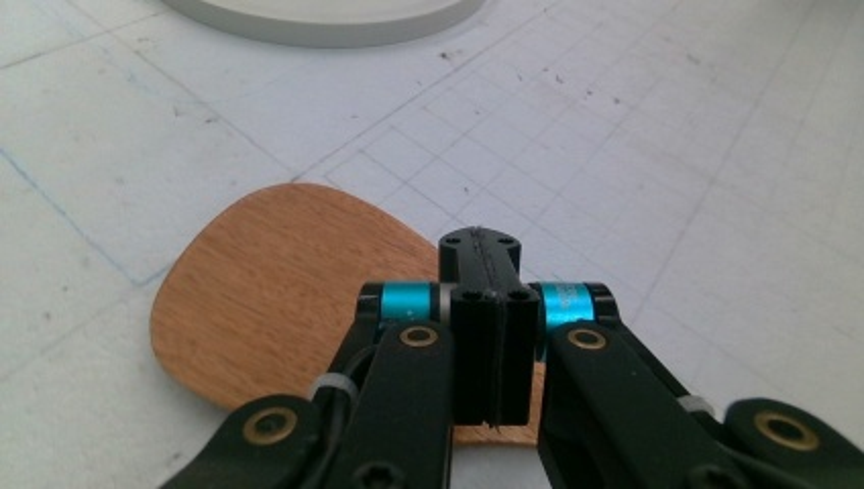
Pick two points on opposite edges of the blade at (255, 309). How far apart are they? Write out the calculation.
Physical size ≈ 7.8 cm
Edges: (178, 378), (372, 206)
Apparent size = √((372 − 178)² + (378 − 206)²) = 259 px
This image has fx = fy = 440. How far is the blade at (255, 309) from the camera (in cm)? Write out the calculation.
Depth = focal length × physical size ÷ apparent size = 440 × 7.8 ÷ 259 = 13.3 cm
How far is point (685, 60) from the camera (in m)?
0.25
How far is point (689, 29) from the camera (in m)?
0.27
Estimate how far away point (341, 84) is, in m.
0.20
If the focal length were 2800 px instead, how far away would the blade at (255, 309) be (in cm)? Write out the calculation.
Depth = focal length × physical size ÷ apparent size = 2800 × 7.8 ÷ 259 = 84.3 cm
